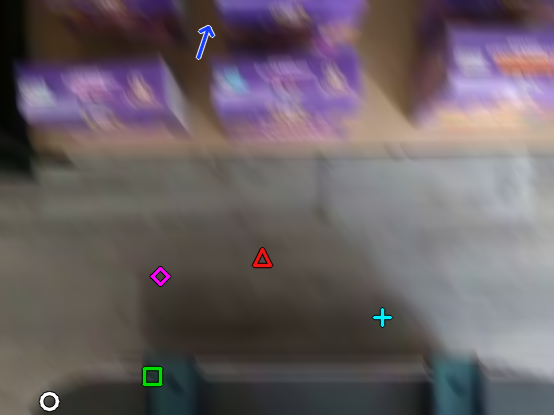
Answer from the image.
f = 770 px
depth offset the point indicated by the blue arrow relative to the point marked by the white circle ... 29.1 cm
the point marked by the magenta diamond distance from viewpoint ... 102.0 cm
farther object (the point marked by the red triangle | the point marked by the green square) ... the point marked by the red triangle
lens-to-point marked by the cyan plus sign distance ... 101.2 cm
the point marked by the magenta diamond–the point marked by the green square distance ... 38.5 cm
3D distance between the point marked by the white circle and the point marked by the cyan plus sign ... 48.5 cm
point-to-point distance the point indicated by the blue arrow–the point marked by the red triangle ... 29.9 cm
